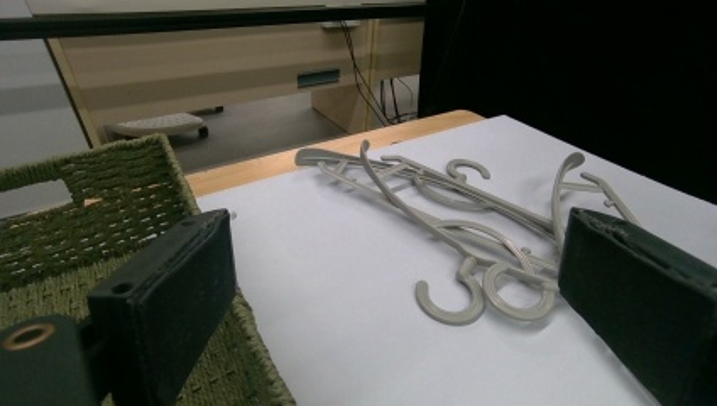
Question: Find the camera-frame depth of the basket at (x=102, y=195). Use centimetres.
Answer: 33.6 cm

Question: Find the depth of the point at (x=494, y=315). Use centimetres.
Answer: 33.8 cm

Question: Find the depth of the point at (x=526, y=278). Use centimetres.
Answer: 36.7 cm

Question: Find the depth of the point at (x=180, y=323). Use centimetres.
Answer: 6.8 cm

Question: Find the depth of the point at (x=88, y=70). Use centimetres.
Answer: 114.5 cm

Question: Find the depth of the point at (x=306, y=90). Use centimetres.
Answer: 163.9 cm

